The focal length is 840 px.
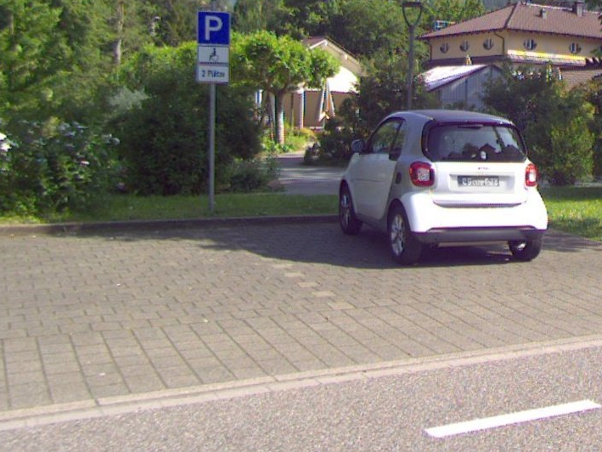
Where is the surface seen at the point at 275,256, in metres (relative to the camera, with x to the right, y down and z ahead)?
(-0.22, 0.29, 8.69)

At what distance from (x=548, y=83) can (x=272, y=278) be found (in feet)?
93.9

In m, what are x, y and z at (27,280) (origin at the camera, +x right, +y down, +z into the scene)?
(-2.18, 0.41, 7.52)

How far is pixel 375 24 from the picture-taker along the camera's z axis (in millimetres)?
76048

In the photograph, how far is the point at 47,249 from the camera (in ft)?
29.8

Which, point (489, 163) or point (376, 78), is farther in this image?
point (376, 78)

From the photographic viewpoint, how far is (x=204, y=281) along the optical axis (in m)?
7.61

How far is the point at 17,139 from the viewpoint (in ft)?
39.6

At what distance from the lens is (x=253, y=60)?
36.4 meters

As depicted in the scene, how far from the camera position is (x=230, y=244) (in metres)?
9.39

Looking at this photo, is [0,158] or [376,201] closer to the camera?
[376,201]

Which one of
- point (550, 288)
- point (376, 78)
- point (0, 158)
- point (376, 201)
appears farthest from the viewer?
point (376, 78)

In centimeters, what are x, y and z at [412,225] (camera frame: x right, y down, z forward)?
(112, 0, 837)

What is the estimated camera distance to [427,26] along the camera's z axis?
233ft

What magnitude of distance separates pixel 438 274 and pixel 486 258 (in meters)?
0.90

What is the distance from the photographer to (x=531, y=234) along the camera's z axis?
882 centimetres

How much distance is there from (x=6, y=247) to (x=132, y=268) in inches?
65.8

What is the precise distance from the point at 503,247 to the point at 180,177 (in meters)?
5.93

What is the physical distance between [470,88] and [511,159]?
942 inches

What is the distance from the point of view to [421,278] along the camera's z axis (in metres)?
7.88

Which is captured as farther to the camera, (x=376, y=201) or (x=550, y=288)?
(x=376, y=201)

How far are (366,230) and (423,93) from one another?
19.2 meters

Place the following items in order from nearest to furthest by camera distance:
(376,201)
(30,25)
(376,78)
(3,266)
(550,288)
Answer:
(550,288) → (3,266) → (376,201) → (30,25) → (376,78)
